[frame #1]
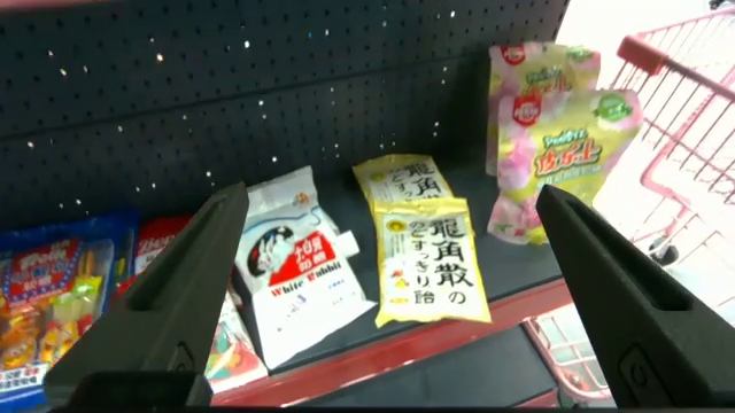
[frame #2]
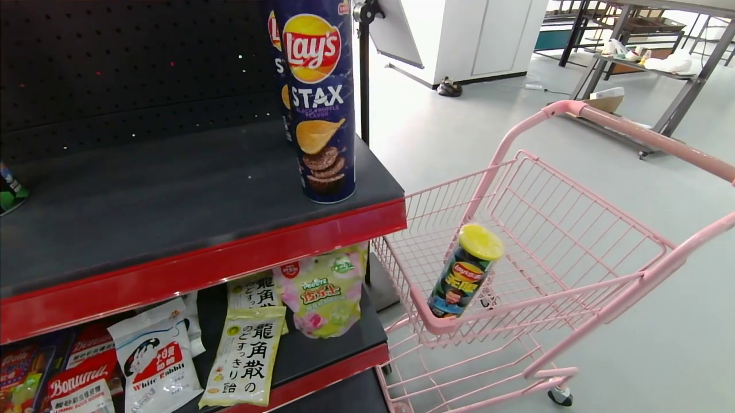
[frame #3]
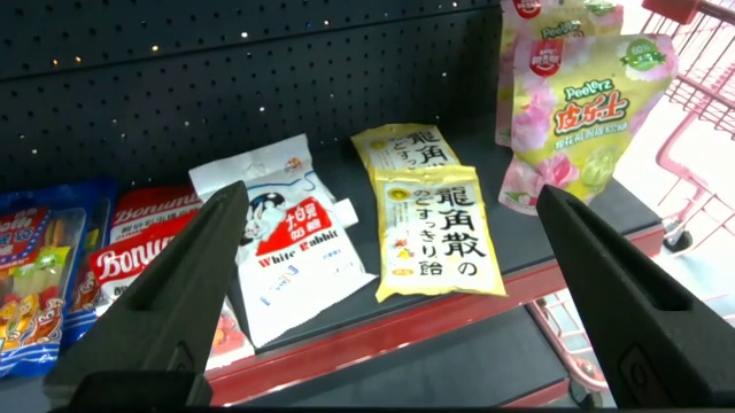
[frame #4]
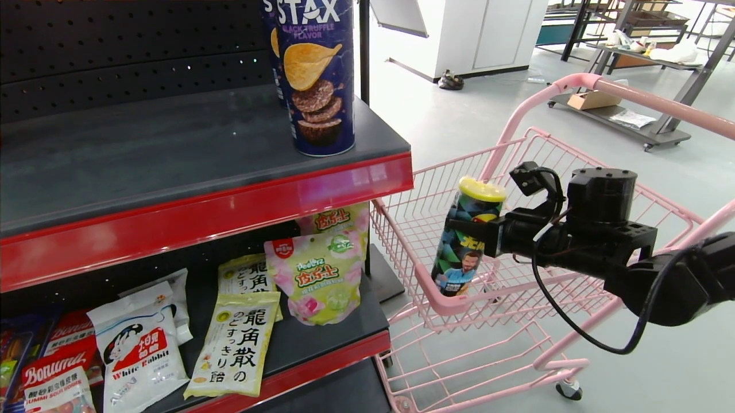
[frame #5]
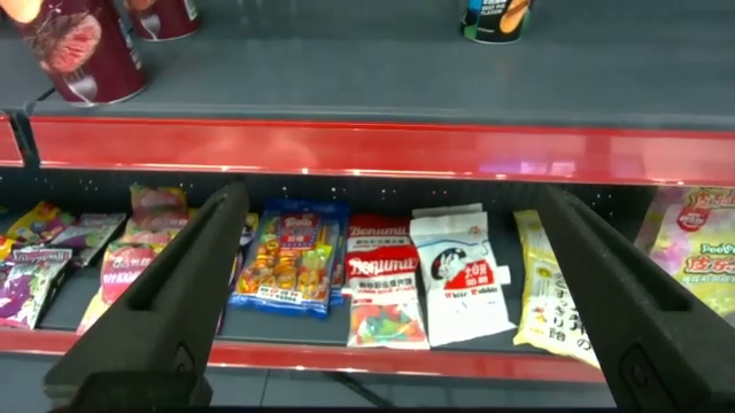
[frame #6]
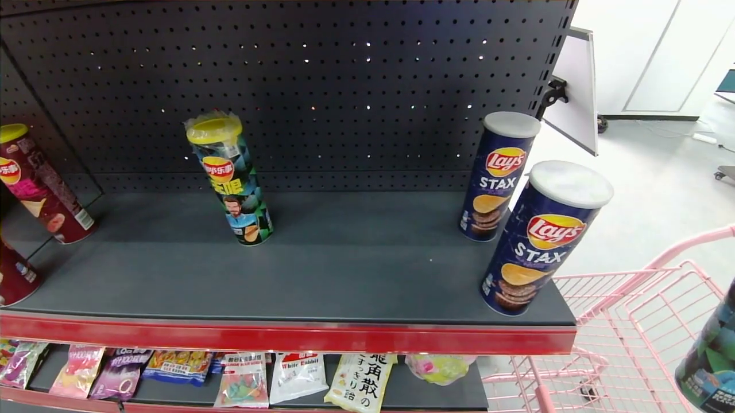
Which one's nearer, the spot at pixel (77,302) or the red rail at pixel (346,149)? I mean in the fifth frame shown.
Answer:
The red rail at pixel (346,149).
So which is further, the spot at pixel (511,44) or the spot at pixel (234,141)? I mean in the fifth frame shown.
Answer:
The spot at pixel (511,44).
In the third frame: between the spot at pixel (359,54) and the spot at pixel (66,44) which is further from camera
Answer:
The spot at pixel (359,54).
